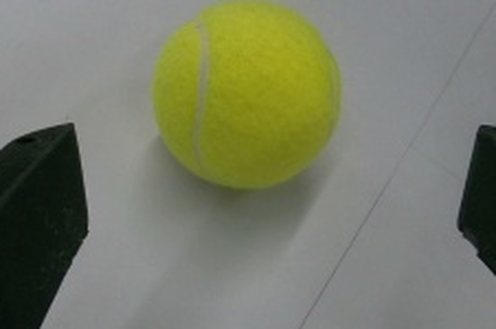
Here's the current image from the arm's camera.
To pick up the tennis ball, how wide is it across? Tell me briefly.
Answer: Edge to edge, the tennis ball spans 6.3 cm.
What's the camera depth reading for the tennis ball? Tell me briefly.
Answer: The distance between the lens and the tennis ball is 14.3 cm.
